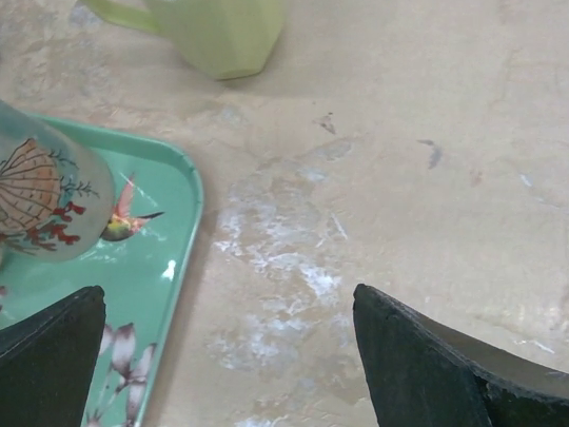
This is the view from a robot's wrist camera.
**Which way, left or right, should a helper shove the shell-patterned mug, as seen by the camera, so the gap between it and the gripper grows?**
Left.

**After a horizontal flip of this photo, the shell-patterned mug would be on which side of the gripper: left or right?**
Right.

